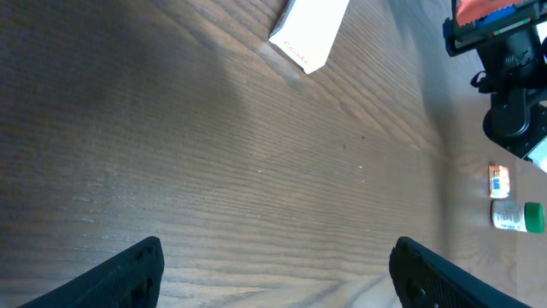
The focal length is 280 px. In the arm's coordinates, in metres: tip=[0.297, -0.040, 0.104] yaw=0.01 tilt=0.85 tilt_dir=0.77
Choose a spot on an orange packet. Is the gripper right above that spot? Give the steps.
Orange packet: pixel (466, 13)
Spot straight below the gripper: (162, 215)
Error right in the picture ≈ 0.266 m
Error up in the picture ≈ 0.200 m
Picture right, in the arm's axes = (cos(yaw), sin(yaw)) = (cos(0.01), sin(0.01)) = (1.000, 0.010)
Picture up, in the arm's axes = (-sin(yaw), cos(yaw)) = (-0.010, 1.000)
Move = error right × picture right + error up × picture up = 0.266 × (1.000, 0.010) + 0.200 × (-0.010, 1.000) = (0.264, 0.203) m
Goal = tip + move = (0.297, -0.040) + (0.264, 0.203) = (0.561, 0.163) m
Distance to move = √(0.264² + 0.203²) = 0.333 m
Lined up (within 0.02 m)? 0.333 ≥ 0.02, so no
